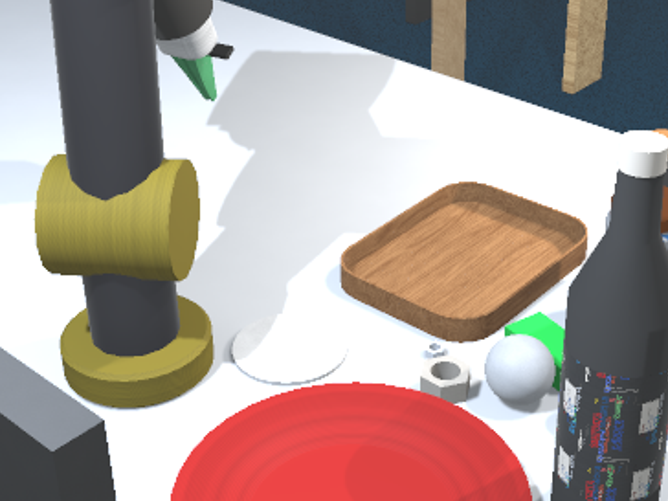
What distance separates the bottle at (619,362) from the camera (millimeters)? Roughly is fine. Approximately 781 millimeters
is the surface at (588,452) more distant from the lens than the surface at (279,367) No
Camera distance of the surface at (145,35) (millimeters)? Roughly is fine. Approximately 900 millimeters
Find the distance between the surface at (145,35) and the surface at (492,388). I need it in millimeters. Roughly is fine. Approximately 390 millimeters
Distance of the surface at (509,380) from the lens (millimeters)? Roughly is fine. Approximately 968 millimeters
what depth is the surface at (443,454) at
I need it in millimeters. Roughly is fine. Approximately 939 millimeters
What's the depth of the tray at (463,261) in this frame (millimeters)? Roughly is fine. Approximately 1178 millimeters
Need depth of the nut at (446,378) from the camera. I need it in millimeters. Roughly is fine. Approximately 1027 millimeters
